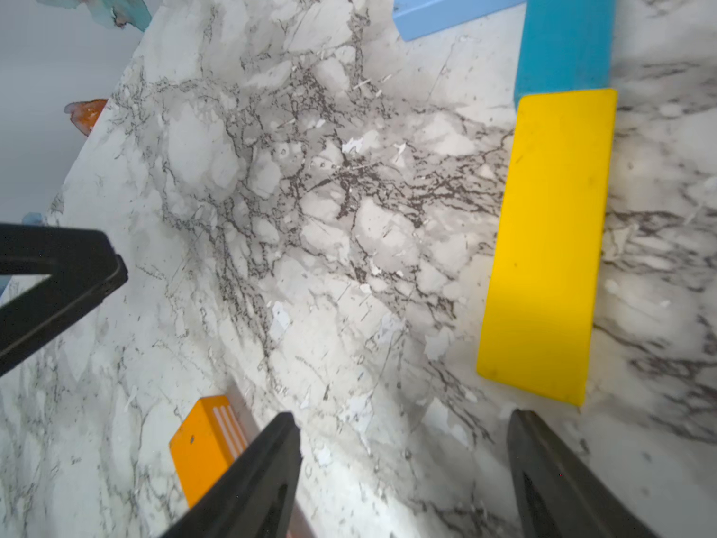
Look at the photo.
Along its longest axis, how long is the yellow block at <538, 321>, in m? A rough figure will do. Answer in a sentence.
At its longest, the yellow block at <538, 321> measures roughly 0.09 m.
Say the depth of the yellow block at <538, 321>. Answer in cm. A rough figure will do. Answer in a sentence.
The yellow block at <538, 321> has a depth from the camera of 9 cm.
